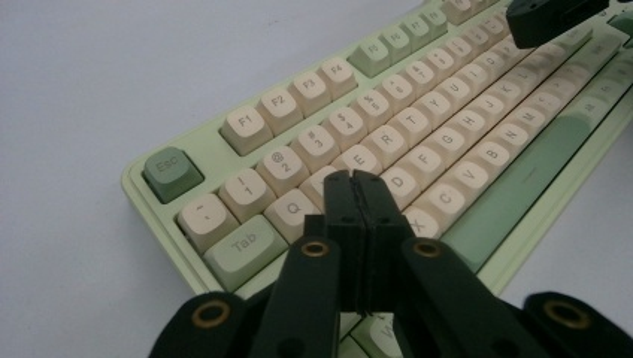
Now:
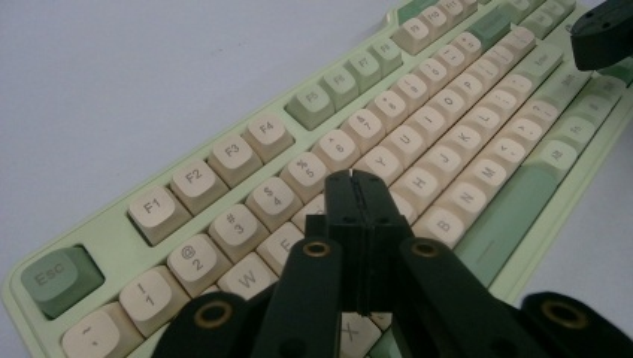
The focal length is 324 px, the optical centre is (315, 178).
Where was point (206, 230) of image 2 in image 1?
[290, 145]
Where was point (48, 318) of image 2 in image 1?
[162, 203]
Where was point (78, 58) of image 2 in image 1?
[151, 22]
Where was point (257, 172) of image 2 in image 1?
[327, 106]
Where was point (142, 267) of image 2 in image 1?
[237, 170]
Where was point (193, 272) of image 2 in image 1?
[282, 172]
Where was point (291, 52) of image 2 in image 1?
[341, 25]
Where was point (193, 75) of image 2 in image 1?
[253, 39]
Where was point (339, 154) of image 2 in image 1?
[399, 94]
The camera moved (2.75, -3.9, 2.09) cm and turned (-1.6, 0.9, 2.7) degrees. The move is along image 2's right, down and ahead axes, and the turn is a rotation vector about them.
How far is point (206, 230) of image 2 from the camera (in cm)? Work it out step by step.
Same point in image 1: (290, 145)
Lens distortion: small
Corrected for the turn = (290, 145) rotated by (1.6, -0.9, -2.7) degrees = (283, 137)
Parallax in y = 137 − 230 = -93 px
Pixels from centre = 137 − 178 = -41 px
Depth = (focal length × move down − pixels from centre × move ahead) ÷ parallax = (324 × (-3.9) − (-41) × 2.09) ÷ (-93) = (-1263.6 − (-85.69)) ÷ (-93) = -1177.91 ÷ (-93) = 12.7 cm
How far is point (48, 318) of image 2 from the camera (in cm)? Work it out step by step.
Same point in image 1: (162, 203)
Lens distortion: small
Corrected for the turn = (162, 203) rotated by (1.6, -0.9, -2.7) degrees = (157, 201)
Parallax in y = 201 − 318 = -117 px
Pixels from centre = 201 − 178 = 23 px
Depth = (focal length × move down − pixels from centre × move ahead) ÷ parallax = (324 × (-3.9) − 23 × 2.09) ÷ (-117) = (-1263.6 − 48.07) ÷ (-117) = -1311.67 ÷ (-117) = 11.2 cm
